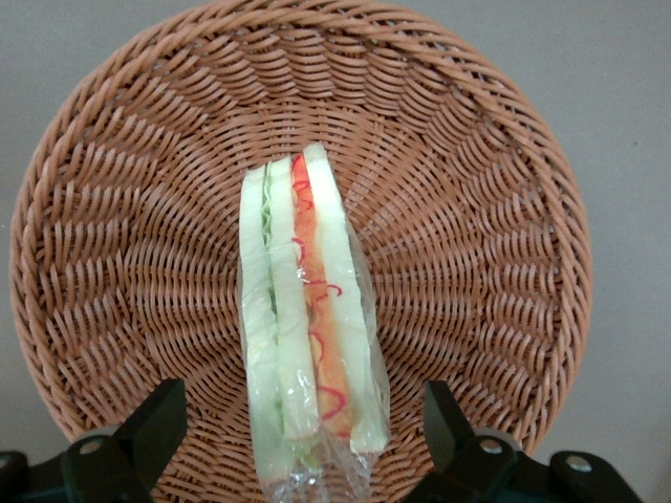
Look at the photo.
Camera distance of the sandwich at (305, 315)?
15.5 centimeters.
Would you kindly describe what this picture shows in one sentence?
The picture shows a sandwich in clear wrapping lying in a round woven brown basket on a grey surface, with two black gripper fingers visible at the lower edge.
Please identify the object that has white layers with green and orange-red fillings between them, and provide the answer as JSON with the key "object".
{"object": "sandwich"}
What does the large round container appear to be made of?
It appears to be made of woven wicker or a similar wicker-like material.
am i right that the point at (585, 224) is further from camera than the point at (67, 361)
No.
camera to the basket at (524, 210) distance pls
20.6 centimeters.
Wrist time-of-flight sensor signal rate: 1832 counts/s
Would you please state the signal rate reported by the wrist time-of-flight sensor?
1832 counts/s
